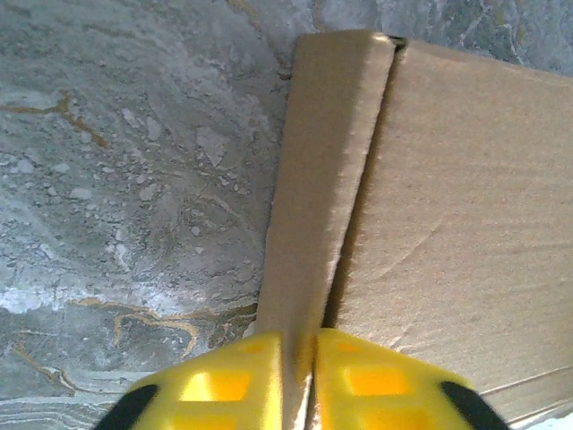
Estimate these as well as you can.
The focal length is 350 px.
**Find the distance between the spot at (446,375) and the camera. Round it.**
6cm

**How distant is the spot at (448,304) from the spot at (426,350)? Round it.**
2cm

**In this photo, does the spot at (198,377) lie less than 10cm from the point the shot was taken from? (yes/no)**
yes

